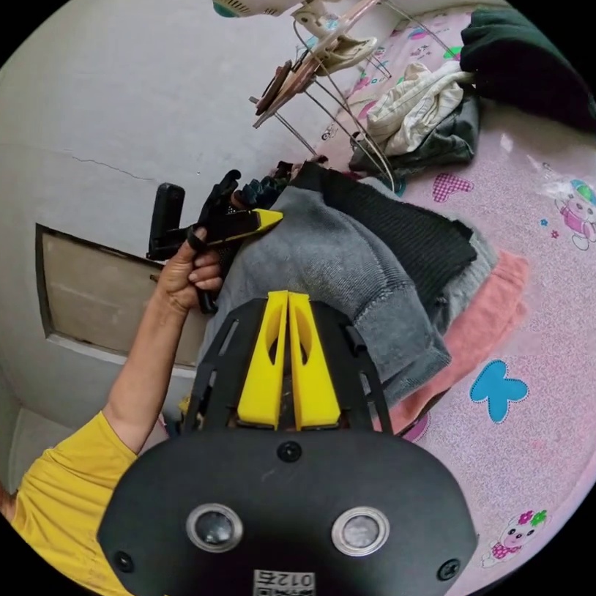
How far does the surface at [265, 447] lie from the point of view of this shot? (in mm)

45 mm

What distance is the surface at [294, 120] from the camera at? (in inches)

42.5 in

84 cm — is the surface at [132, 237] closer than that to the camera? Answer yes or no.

No

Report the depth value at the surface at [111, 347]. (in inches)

54.8 in

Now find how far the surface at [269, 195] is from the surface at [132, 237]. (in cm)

106.7 cm

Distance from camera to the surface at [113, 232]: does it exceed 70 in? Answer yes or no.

No

